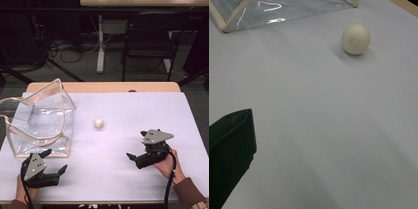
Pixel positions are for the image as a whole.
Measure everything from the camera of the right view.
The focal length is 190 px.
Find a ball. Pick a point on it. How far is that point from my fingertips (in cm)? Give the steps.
Where the fingertips would meet: at (345, 115), depth ≈ 11.2 cm
Ball: at (355, 39), depth ≈ 24.4 cm
Forward = object depth - fingertip depth = 24.4 - 11.2 = 13.2 cm
Right of the fingertips ≈ 2.4 cm
Down from the fingertips ≈ -9.0 cm
Total distance = √(forward² + right² + down²) = √(13.2² + 2.4² + (-9.0)²) = 16.2 cm
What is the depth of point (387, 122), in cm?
20.4
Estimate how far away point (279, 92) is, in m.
0.211
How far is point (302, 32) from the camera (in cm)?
29.1
